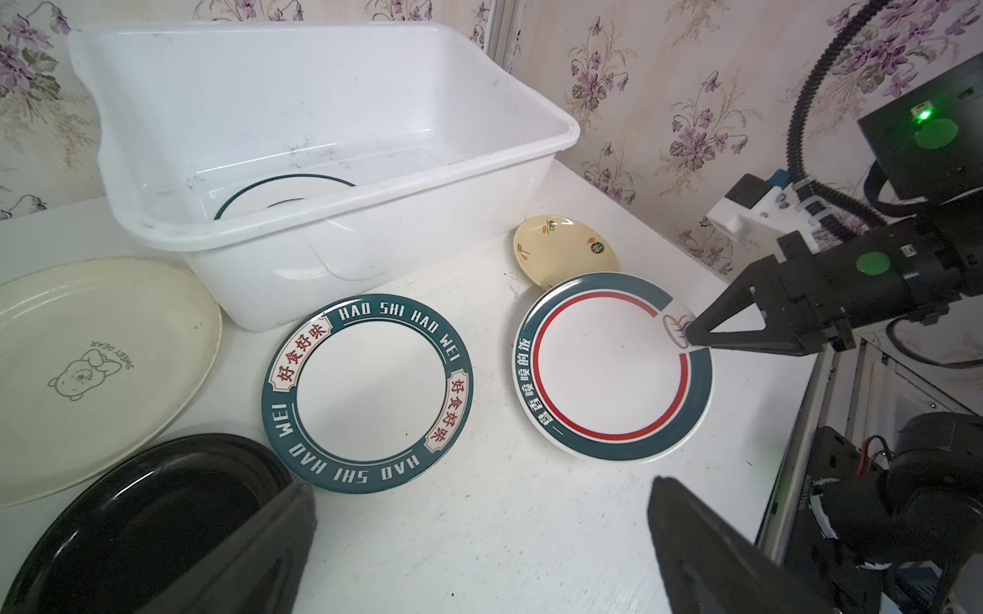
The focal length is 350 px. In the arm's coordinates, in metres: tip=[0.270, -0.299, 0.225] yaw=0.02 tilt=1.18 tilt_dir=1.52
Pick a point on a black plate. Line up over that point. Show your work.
Black plate: at (169, 502)
Going straight down, the gripper lands at: (431, 574)
Offset right in the image: about -0.187 m
Offset up in the image: about 0.037 m
Image right, in the arm's axes = (cos(yaw), sin(yaw)) = (cos(0.02), sin(0.02)) = (1.000, 0.020)
Image up, in the arm's axes = (-sin(yaw), cos(yaw)) = (-0.020, 1.000)
Move = offset right * image right + offset up * image up = -0.187 * (1.000, 0.020) + 0.037 * (-0.020, 1.000) = (-0.188, 0.033) m
Target = tip + move = (0.270, -0.299) + (-0.188, 0.033) = (0.082, -0.266) m
Length of the move = sqrt((-0.188)^2 + 0.033^2) = 0.191 m
Lined up before moving (within 0.02 m)? 0.191 >= 0.02, so no
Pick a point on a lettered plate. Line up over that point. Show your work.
Lettered plate: at (370, 378)
Going straight down, the gripper lands at: (431, 574)
Offset right in the image: about -0.071 m
Offset up in the image: about 0.139 m
Image right, in the arm's axes = (cos(yaw), sin(yaw)) = (cos(0.02), sin(0.02)) = (1.000, 0.020)
Image up, in the arm's axes = (-sin(yaw), cos(yaw)) = (-0.020, 1.000)
Move = offset right * image right + offset up * image up = -0.071 * (1.000, 0.020) + 0.139 * (-0.020, 1.000) = (-0.074, 0.138) m
Target = tip + move = (0.270, -0.299) + (-0.074, 0.138) = (0.196, -0.161) m
Length of the move = sqrt((-0.074)^2 + 0.138^2) = 0.157 m
Lined up before moving (within 0.02 m)? 0.157 >= 0.02, so no
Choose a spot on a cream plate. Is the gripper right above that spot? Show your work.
Cream plate: at (561, 250)
Going straight down, the gripper lands at: (431, 574)
Offset right in the image: about 0.151 m
Offset up in the image: about 0.350 m
Image right, in the arm's axes = (cos(yaw), sin(yaw)) = (cos(0.02), sin(0.02)) = (1.000, 0.020)
Image up, in the arm's axes = (-sin(yaw), cos(yaw)) = (-0.020, 1.000)
Move = offset right * image right + offset up * image up = 0.151 * (1.000, 0.020) + 0.350 * (-0.020, 1.000) = (0.144, 0.353) m
Target = tip + move = (0.270, -0.299) + (0.144, 0.353) = (0.414, 0.054) m
Length of the move = sqrt(0.144^2 + 0.353^2) = 0.381 m
Lined up (within 0.02 m)? 0.381 >= 0.02, so no
